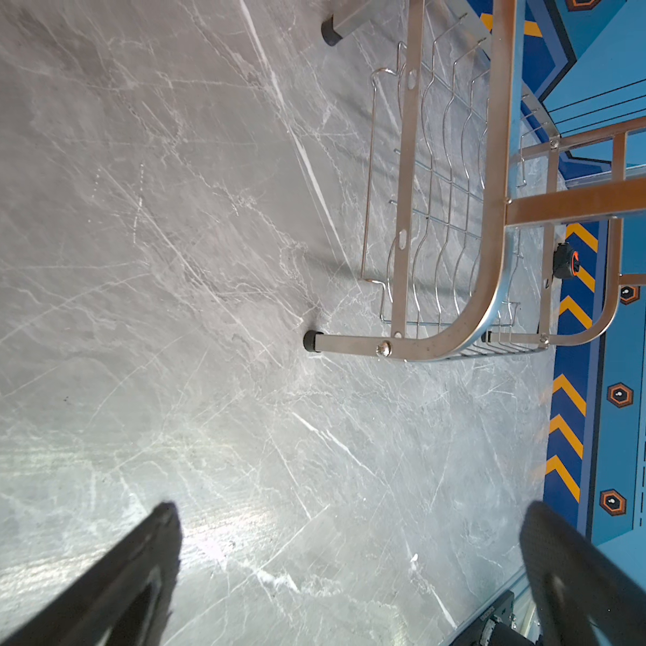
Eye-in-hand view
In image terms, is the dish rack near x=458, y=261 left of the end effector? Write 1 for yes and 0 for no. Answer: 0
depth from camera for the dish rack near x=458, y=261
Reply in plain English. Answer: The camera sees the dish rack near x=458, y=261 at a depth of 445 millimeters.
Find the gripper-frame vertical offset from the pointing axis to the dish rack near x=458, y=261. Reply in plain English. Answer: The gripper's vertical error to the dish rack near x=458, y=261, expressed in its own frame, is 54 millimeters down.
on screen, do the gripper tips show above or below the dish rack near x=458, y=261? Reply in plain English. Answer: The gripper tips appear below the dish rack near x=458, y=261 in the shot.
